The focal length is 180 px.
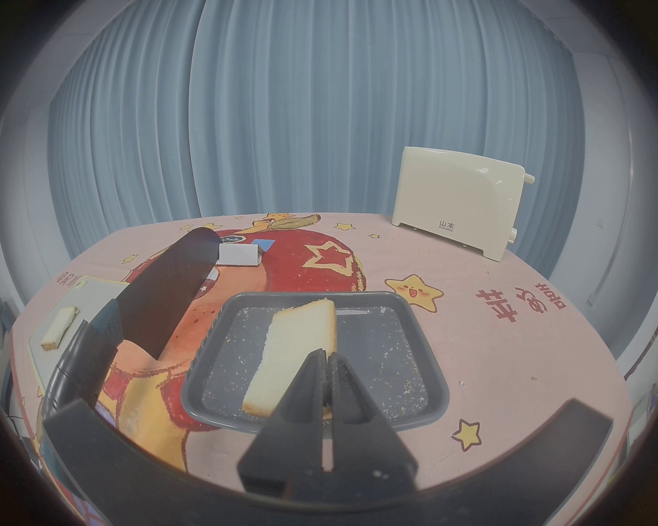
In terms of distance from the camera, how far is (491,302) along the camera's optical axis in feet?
0.505

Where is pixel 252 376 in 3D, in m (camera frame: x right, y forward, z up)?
(-0.049, 0.097, -0.072)

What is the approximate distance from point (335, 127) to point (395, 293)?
85.6 cm

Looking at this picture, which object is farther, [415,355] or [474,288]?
[474,288]

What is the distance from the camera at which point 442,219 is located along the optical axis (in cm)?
27.9

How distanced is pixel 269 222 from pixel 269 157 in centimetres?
60.5

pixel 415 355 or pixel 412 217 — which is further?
pixel 412 217

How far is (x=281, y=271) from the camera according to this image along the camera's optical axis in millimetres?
208

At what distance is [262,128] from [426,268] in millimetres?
921

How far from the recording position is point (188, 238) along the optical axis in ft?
0.467

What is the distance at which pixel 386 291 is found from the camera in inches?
6.10

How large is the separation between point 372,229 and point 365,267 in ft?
0.458

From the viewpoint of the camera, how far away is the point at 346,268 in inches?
8.40

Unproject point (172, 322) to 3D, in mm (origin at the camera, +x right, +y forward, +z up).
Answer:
(-136, 120, -51)

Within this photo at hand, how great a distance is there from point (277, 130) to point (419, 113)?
697 mm

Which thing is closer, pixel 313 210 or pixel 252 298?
pixel 252 298

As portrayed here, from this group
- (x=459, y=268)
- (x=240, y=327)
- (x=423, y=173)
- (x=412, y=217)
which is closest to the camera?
(x=240, y=327)

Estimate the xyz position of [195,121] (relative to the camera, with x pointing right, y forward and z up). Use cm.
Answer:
(-67.0, 61.2, 72.0)

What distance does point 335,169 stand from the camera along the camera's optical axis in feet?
2.630

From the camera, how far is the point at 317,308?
12.1cm

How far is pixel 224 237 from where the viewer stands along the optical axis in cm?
30.3

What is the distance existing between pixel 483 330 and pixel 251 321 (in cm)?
20.8

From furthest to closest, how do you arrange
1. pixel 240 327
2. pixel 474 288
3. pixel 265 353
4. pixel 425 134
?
pixel 425 134
pixel 474 288
pixel 240 327
pixel 265 353
